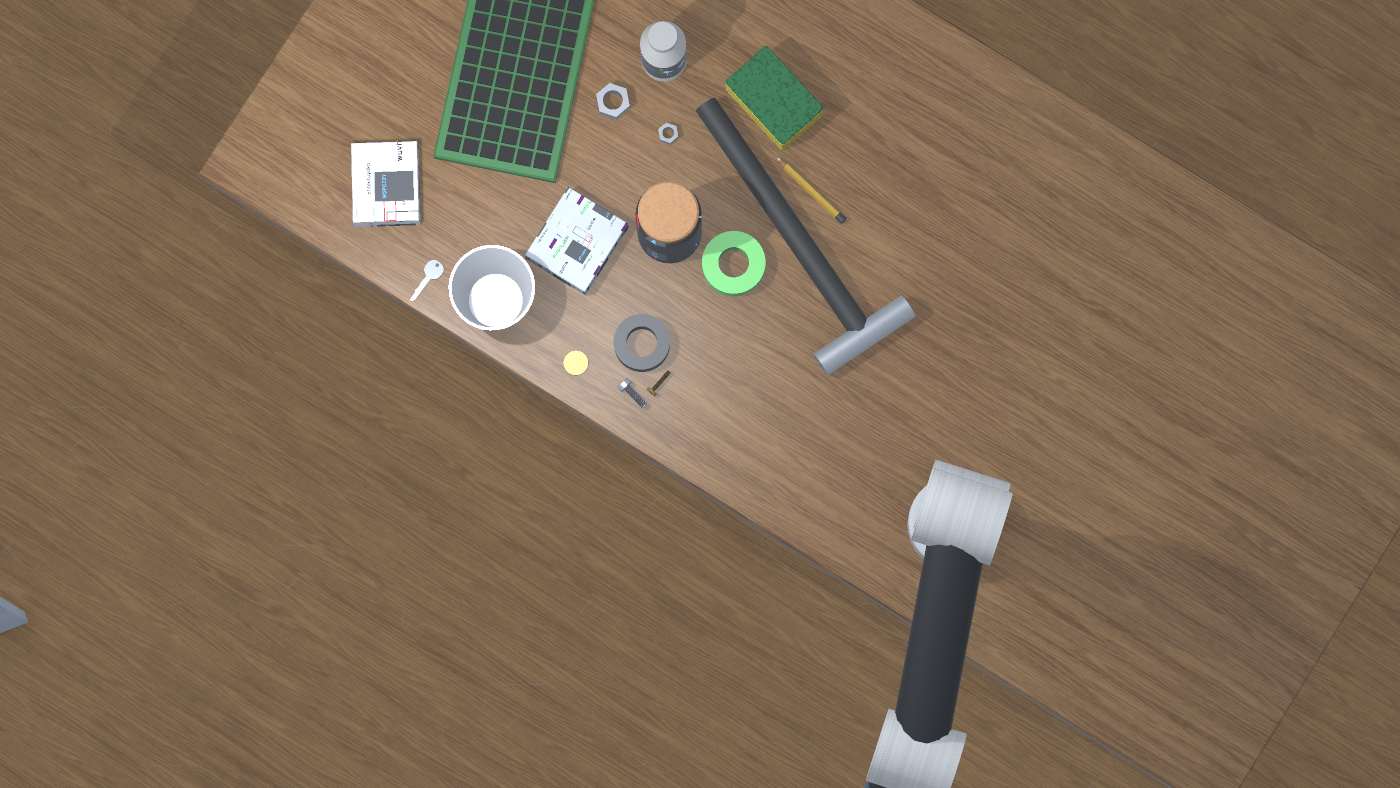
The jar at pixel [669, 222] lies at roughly 4.66 m from the camera.
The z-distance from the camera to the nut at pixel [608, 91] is 4.79 m.
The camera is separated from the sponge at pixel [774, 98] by 4.77 m.
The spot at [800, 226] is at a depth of 4.76 m.
